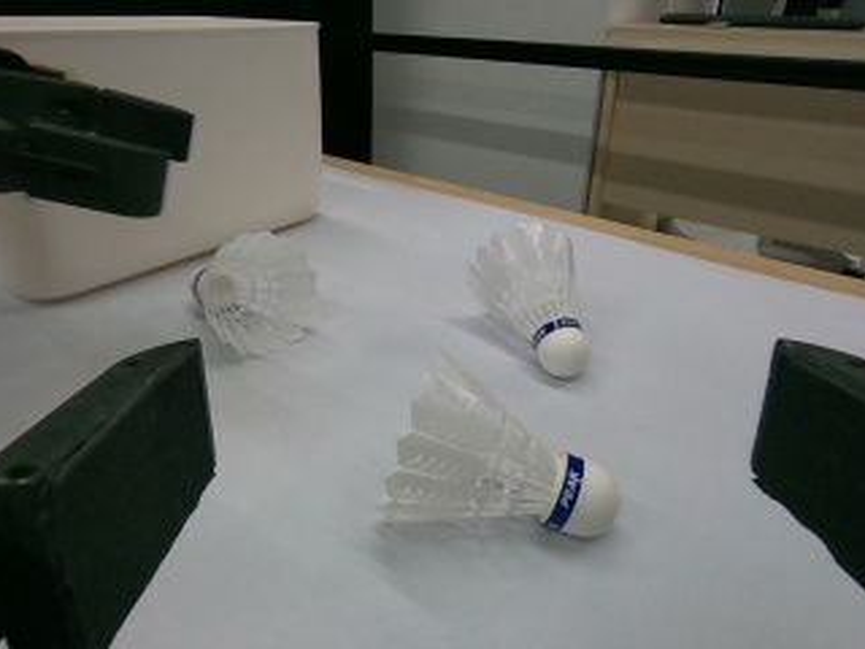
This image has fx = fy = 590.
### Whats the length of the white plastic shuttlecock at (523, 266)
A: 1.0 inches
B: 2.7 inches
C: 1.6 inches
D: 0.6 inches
B

